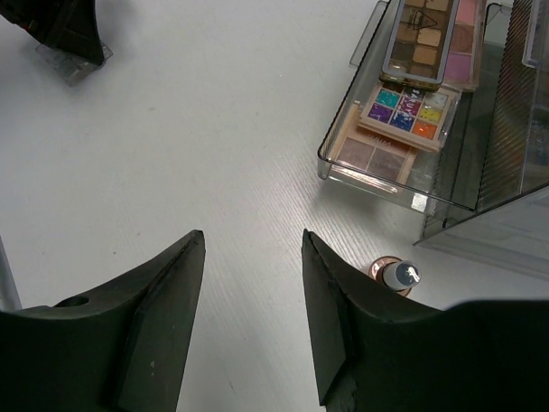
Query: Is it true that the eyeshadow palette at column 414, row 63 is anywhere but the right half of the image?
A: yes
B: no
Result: B
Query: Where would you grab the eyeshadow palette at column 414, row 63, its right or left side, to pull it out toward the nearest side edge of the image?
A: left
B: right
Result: B
